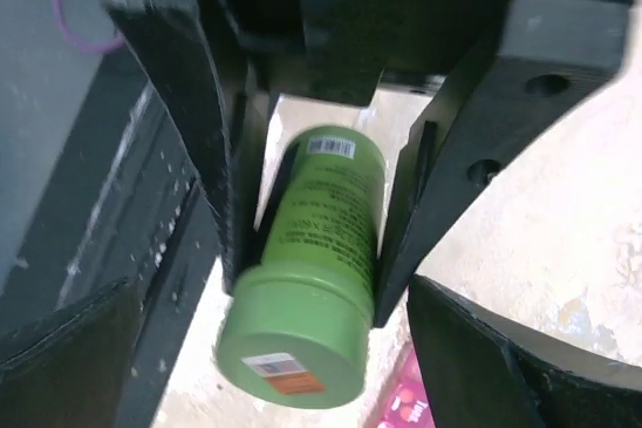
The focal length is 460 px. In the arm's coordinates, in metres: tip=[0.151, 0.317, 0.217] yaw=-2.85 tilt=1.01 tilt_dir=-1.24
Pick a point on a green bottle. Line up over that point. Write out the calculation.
Green bottle: pixel (292, 347)
Where the gripper would land: (272, 286)
Gap right in the picture ≈ 0.007 m
Gap up in the picture ≈ -0.018 m
Picture right, in the arm's axes = (cos(yaw), sin(yaw)) = (cos(-2.85), sin(-2.85)) = (-0.958, -0.287)
Picture up, in the arm's axes = (-sin(yaw), cos(yaw)) = (0.287, -0.958)
Move = gap right × picture right + gap up × picture up = 0.007 × (-0.958, -0.287) + (-0.018) × (0.287, -0.958) = (-0.012, 0.015) m
New position = tip + move = (0.151, 0.317) + (-0.012, 0.015) = (0.139, 0.332) m
Distance to move = √((-0.012)² + 0.015²) = 0.019 m
Lined up to begin with (within 0.02 m)? 0.019 < 0.02, so yes
